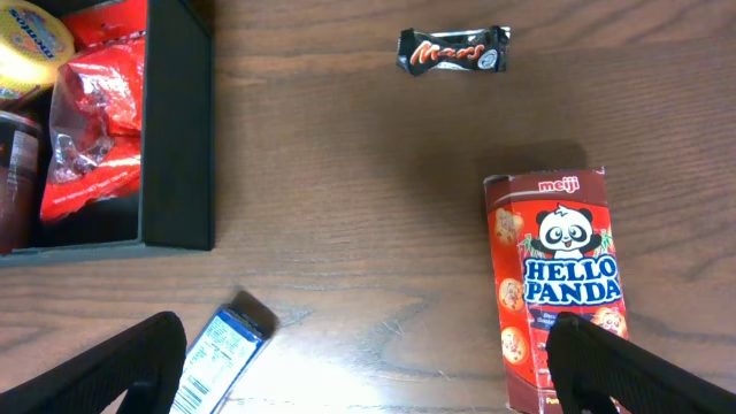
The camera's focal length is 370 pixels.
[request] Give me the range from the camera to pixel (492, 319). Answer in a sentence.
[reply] The camera is 257 mm from pixel (492, 319).
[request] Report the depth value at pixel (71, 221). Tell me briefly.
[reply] Roughly 288 mm from the viewpoint.
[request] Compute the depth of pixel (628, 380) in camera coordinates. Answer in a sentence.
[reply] It's about 64 mm away.
